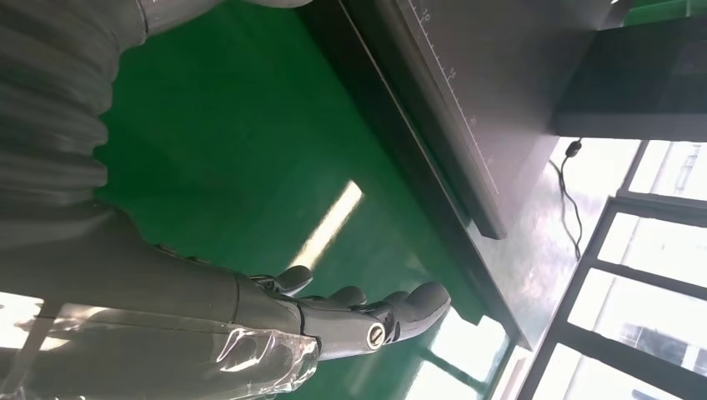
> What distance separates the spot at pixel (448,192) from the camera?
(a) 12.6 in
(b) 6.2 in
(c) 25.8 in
a
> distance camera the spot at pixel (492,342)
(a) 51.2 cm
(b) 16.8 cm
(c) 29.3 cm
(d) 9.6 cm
a
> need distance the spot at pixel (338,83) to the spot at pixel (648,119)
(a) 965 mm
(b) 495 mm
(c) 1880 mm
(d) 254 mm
d
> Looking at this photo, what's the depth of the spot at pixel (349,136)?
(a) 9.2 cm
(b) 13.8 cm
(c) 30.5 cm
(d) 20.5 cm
c
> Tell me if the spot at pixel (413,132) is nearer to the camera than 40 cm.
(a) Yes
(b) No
a
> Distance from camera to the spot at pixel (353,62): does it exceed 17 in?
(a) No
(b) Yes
a
